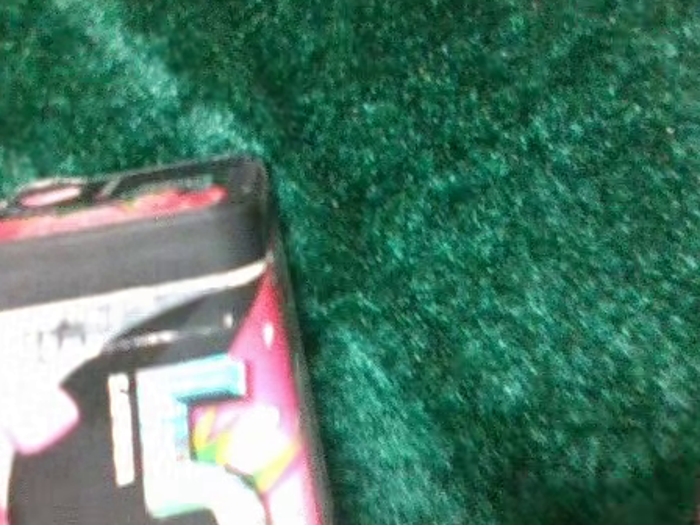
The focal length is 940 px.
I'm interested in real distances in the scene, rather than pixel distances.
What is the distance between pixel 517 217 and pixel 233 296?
6.2 centimetres

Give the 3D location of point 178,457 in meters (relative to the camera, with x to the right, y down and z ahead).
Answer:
(-0.021, 0.024, 0.117)

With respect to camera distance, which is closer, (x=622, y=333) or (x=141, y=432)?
(x=141, y=432)

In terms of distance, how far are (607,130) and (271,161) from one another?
0.054 meters

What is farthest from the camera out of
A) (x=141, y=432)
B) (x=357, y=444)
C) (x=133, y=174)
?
(x=357, y=444)

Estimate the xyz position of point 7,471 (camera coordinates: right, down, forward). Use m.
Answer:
(-0.043, 0.026, 0.116)

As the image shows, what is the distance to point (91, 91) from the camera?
14.6 centimetres

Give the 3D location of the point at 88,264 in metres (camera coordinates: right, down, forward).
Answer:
(-0.031, 0.000, 0.111)

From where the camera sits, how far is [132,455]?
11.6cm

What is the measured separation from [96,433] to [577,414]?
87 mm

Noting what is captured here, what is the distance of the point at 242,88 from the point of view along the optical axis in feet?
0.485

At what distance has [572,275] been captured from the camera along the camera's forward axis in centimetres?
16.0

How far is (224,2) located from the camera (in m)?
0.145

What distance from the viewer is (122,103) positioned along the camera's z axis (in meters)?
0.147

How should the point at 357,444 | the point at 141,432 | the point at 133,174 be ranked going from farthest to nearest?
the point at 357,444 → the point at 133,174 → the point at 141,432

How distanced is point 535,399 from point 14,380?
9.0 centimetres

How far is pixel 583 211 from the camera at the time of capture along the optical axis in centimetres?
15.8

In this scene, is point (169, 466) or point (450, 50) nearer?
point (169, 466)

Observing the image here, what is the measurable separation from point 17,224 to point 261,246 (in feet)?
0.105

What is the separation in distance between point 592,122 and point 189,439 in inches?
3.26

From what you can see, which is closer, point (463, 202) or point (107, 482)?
point (107, 482)

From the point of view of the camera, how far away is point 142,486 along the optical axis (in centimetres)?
11.7

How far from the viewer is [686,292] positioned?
163mm
